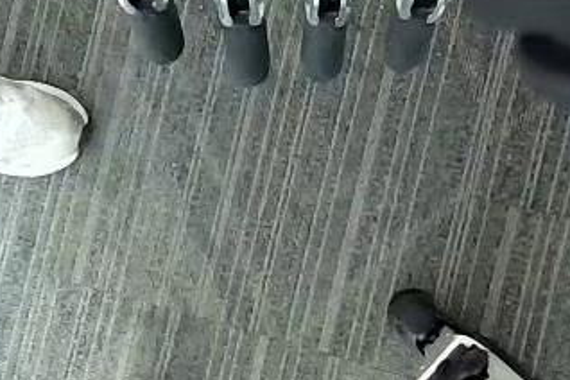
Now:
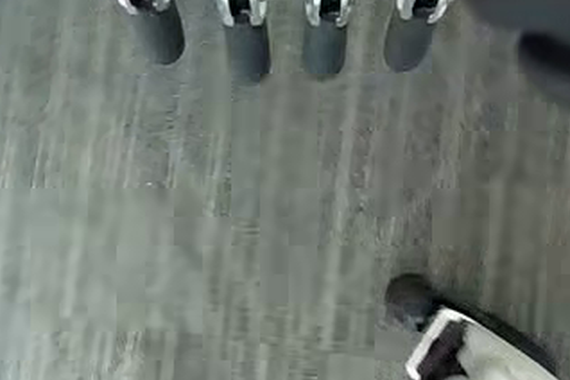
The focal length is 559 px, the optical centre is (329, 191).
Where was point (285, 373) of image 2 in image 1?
[280, 367]
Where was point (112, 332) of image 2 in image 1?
[117, 303]
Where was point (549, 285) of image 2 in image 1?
[551, 320]
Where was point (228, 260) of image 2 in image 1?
[239, 250]
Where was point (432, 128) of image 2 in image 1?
[458, 149]
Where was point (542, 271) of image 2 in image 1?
[546, 305]
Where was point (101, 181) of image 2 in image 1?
[124, 156]
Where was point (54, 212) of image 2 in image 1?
[75, 179]
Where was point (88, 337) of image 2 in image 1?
[94, 305]
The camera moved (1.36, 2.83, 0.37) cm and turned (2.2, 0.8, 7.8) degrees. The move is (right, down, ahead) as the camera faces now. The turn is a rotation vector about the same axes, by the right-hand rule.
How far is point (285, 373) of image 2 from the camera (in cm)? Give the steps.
Same point in image 1: (280, 367)
Lens distortion: small
Without the rotation = (280, 367) rotated by (-2.2, -0.8, -7.8) degrees = (298, 397)
Parallax in y = 397 - 373 = 24 px
Pixels from centre = 397 - 191 = 206 px
Depth = (focal length × move down - pixels from centre × move ahead) / parallax = (559 × 2.83 - 206 × 0.37) / 24 = (1581.97 - 76.22) / 24 = 1505.75 / 24 = 62.7 cm
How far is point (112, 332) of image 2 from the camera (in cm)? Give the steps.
Same point in image 1: (117, 303)
Lens distortion: small
Without the rotation = (117, 303) rotated by (-2.2, -0.8, -7.8) degrees = (125, 355)
Parallax in y = 355 - 332 = 23 px
Pixels from centre = 355 - 191 = 164 px
Depth = (focal length × move down - pixels from centre × move ahead) / parallax = (559 × 2.83 - 164 × 0.37) / 23 = (1581.97 - 60.68) / 23 = 1521.29 / 23 = 66.1 cm
